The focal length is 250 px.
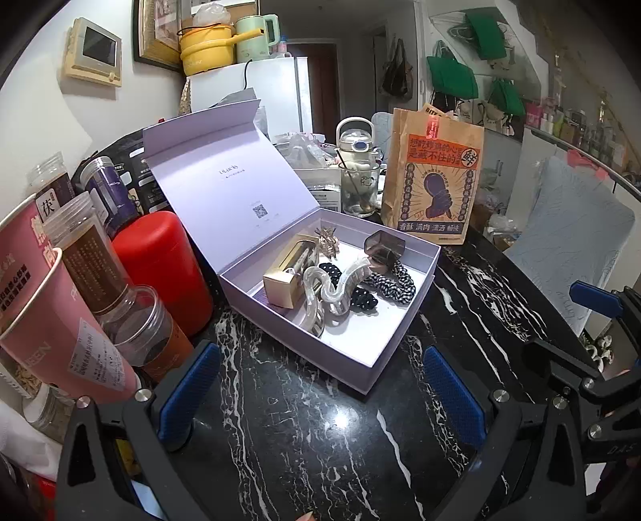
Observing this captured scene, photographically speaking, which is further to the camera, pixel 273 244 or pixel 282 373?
pixel 273 244

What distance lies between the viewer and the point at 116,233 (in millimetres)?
227

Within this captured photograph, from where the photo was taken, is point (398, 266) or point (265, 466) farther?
point (398, 266)

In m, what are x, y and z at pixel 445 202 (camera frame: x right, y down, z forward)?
(0.214, -0.116, 0.366)

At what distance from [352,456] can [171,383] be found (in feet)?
0.62

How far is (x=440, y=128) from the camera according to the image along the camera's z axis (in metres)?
0.29

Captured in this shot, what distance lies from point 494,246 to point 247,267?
18.56 inches

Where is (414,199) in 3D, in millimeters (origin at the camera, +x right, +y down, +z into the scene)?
(155, -117, 367)

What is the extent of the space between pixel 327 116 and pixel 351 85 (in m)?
0.71

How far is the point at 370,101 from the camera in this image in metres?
2.58

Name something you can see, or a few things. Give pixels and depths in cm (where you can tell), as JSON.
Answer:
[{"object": "small gold clip", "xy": [326, 240], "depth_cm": 40.1}, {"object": "glass", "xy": [358, 188]}, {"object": "paper bag", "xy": [434, 176], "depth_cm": 34.3}, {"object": "red canister", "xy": [164, 268], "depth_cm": 22.8}, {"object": "gold case", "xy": [284, 264], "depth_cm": 30.2}, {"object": "lilac gift box", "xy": [394, 333], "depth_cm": 22.4}]

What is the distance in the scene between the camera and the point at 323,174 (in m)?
0.46

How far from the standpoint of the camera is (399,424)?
19.9cm

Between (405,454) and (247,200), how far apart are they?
0.38 meters

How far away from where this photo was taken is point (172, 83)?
673 millimetres

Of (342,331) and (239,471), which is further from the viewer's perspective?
(342,331)

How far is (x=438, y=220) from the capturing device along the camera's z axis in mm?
387

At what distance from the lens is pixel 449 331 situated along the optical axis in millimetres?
279
